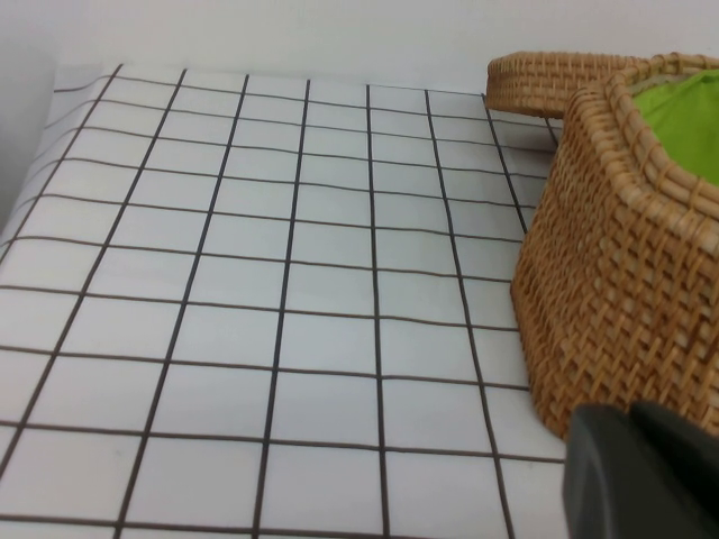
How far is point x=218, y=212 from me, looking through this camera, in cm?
44.1 centimeters, roughly.
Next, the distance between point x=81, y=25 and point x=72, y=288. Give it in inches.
approx 11.6 inches
